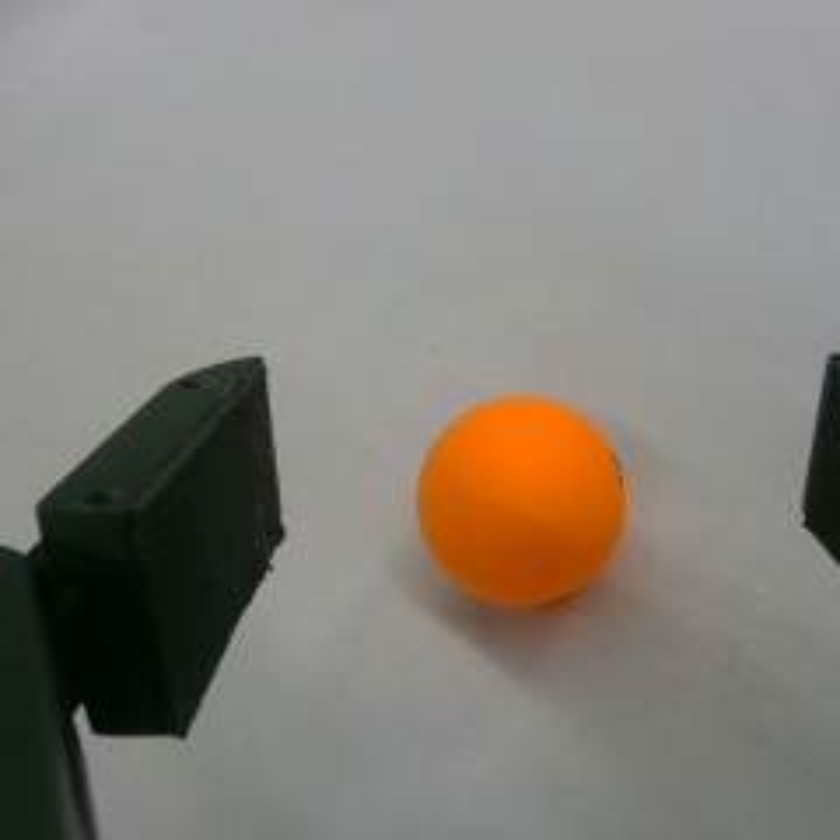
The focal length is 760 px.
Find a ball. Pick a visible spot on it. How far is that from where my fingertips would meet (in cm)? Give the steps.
Where the fingertips would meet: pixel (548, 463), depth ≈ 11.2 cm
Ball: pixel (523, 502), depth ≈ 13.3 cm
Forward = object depth − fingertip depth = 13.3 − 11.2 = 2.1 cm
Right of the fingertips ≈ -0.3 cm
Down from the fingertips ≈ 0.8 cm
Distance = √(forward² + right² + down²) = √(2.1² + (-0.3)² + 0.8²) = 2.3 cm
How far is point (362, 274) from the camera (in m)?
0.214
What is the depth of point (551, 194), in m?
0.220
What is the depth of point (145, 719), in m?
0.073
